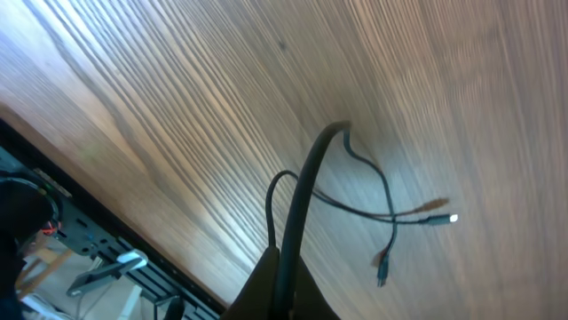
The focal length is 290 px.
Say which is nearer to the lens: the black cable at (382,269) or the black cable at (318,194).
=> The black cable at (318,194)
